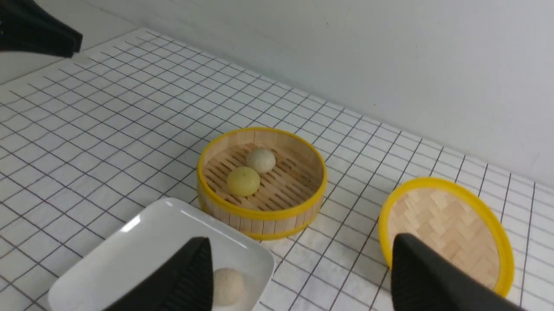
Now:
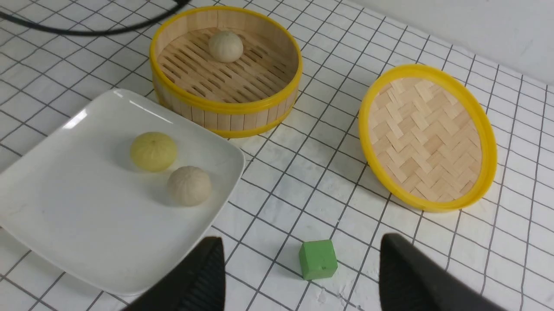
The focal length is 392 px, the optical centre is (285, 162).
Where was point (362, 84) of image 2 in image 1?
[381, 190]
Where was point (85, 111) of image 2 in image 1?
[138, 217]
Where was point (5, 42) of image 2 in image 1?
[75, 156]
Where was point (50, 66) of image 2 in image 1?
[110, 177]
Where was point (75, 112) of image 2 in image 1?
[129, 217]
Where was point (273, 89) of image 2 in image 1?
[301, 196]
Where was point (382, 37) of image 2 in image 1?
[399, 149]
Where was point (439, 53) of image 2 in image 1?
[452, 163]
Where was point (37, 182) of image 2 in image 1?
[93, 280]
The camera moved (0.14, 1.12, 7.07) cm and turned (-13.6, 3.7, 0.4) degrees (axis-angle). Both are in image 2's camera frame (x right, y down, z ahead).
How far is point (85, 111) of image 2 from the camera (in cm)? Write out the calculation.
Same point in image 1: (138, 217)
Lens distortion: small
Corrected for the turn = (138, 217) rotated by (13.6, -3.7, -0.4) degrees = (109, 125)
Parallax in x = 109 - 85 = 24 px
Pixels from centre = 109 - 285 = -176 px
Depth = (focal length * move right - pixels from centre * move ahead) / parallax = (392 * 0.14 - (-176) * 7.07) / 24 = (54.88 - (-1244.32)) / 24 = 1299.2 / 24 = 54.1 cm
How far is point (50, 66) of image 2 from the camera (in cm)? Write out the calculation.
Same point in image 1: (110, 177)
Lens distortion: small
Corrected for the turn = (110, 177) rotated by (13.6, -3.7, -0.4) degrees = (75, 83)
Parallax in x = 75 - 50 = 25 px
Pixels from centre = 75 - 285 = -210 px
Depth = (focal length * move right - pixels from centre * move ahead) / parallax = (392 * 0.14 - (-210) * 7.07) / 25 = (54.88 - (-1484.7)) / 25 = 1539.58 / 25 = 61.6 cm
